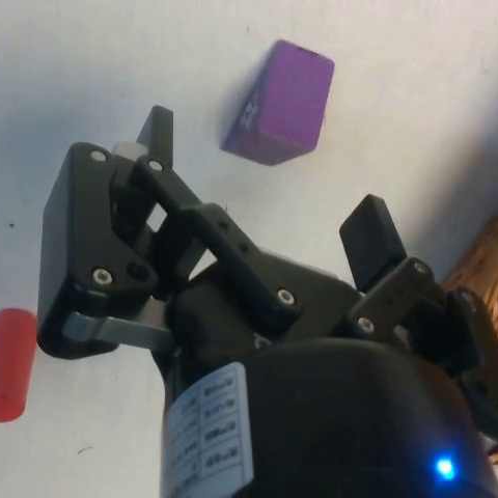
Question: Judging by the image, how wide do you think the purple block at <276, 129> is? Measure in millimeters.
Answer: approximately 35 millimeters

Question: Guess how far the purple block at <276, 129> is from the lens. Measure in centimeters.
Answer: approximately 26.6 centimeters

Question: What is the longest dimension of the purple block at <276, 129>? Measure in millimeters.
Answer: approximately 56 millimeters

